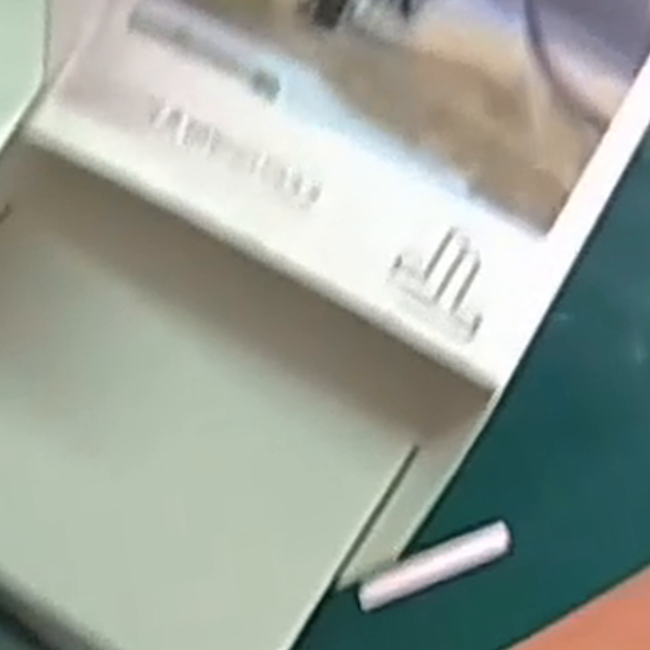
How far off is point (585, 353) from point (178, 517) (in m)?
0.152

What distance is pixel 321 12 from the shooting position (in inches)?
13.83

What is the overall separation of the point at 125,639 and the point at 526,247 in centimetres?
14.0

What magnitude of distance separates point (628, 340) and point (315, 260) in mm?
173

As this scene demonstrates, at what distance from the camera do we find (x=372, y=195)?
0.337 meters

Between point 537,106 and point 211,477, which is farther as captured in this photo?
point 211,477

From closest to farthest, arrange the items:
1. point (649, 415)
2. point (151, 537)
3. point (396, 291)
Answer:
point (396, 291), point (151, 537), point (649, 415)

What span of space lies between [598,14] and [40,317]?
0.543ft

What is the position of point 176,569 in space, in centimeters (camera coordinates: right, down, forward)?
(-3.7, 6.1, 37.9)

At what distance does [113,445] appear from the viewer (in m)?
0.389

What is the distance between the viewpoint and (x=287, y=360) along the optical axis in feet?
1.285

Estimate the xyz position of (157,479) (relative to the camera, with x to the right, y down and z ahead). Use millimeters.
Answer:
(-43, 39, 385)

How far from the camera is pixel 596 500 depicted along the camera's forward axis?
0.457 meters

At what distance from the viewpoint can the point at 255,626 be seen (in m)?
0.374

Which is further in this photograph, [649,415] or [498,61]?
[649,415]

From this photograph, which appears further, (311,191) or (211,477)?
(211,477)

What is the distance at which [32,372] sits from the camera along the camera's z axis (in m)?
0.395

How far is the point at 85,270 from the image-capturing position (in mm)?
402

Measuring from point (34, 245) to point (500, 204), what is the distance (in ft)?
0.450

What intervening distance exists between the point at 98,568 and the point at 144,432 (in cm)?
3.6

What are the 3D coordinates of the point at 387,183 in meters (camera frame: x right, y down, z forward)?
(0.014, -0.032, 0.338)

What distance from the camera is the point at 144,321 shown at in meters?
0.397

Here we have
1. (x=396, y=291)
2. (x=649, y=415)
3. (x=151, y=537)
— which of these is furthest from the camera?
(x=649, y=415)
